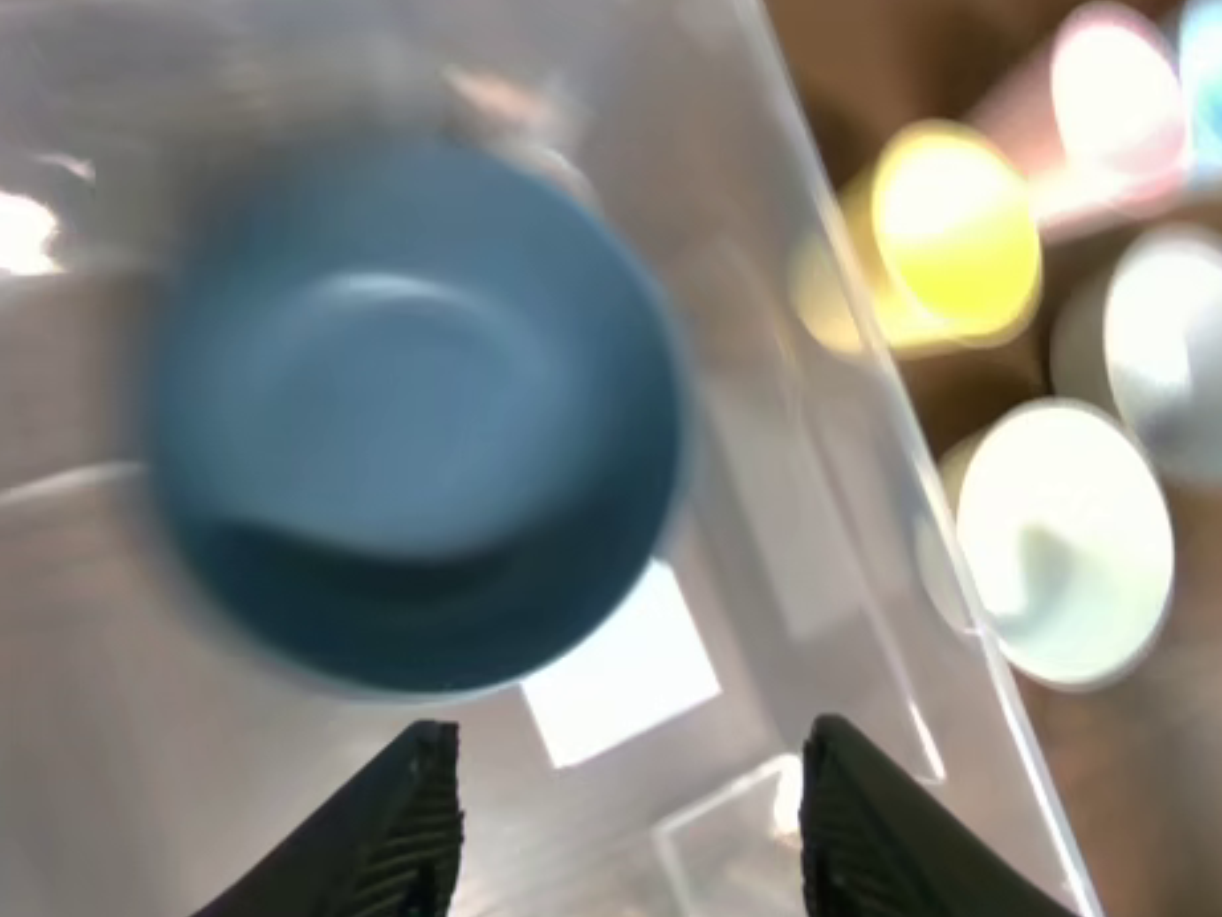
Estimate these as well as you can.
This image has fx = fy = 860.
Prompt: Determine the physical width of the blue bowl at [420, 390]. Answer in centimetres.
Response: Around 17.8 centimetres, I'd say.

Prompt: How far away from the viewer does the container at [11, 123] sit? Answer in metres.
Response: I'd estimate 0.300 metres.

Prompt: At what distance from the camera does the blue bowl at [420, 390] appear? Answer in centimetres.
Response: 32.7 centimetres from the camera.

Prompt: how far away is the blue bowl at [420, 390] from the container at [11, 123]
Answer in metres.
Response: Looks like 0.169 metres.

